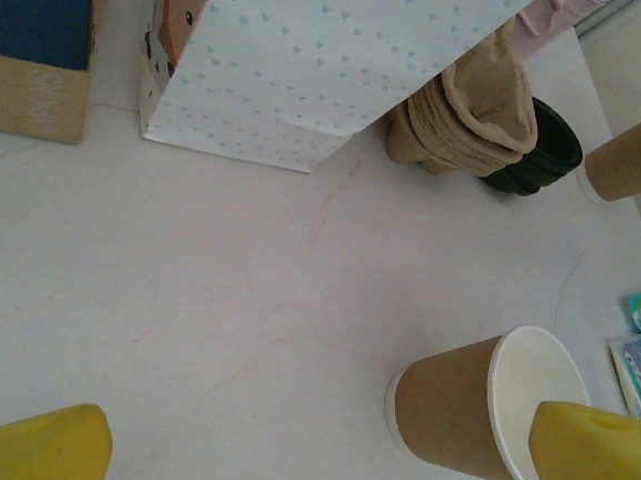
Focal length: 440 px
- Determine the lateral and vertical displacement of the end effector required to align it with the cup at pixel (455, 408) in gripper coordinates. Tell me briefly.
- It's 73 millimeters to the right and 94 millimeters down.
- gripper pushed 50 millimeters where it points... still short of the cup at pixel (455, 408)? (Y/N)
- Y
